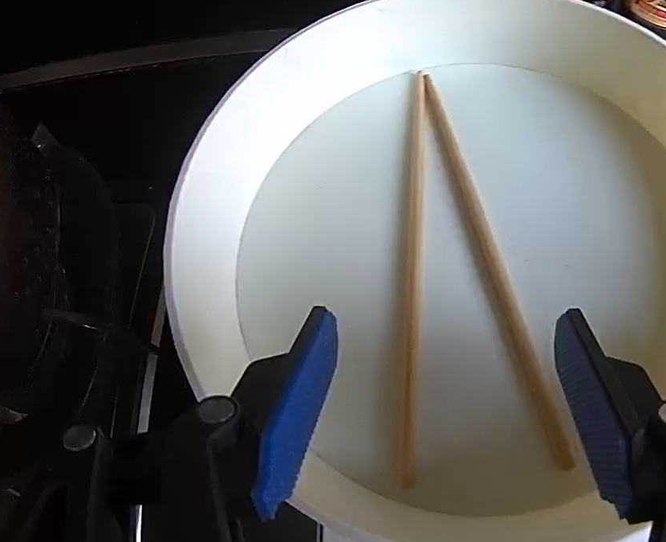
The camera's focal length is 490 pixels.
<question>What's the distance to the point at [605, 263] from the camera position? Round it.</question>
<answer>22 centimetres</answer>
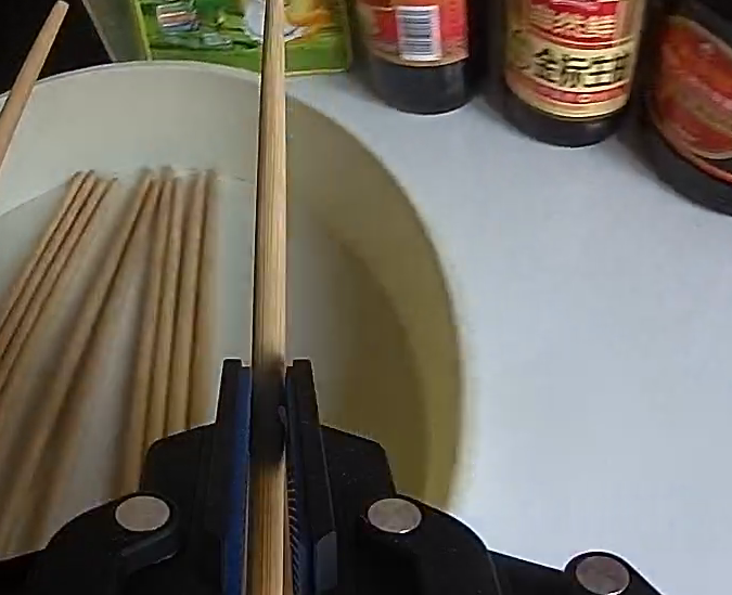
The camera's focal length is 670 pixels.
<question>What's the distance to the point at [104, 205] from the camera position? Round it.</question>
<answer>28 centimetres</answer>
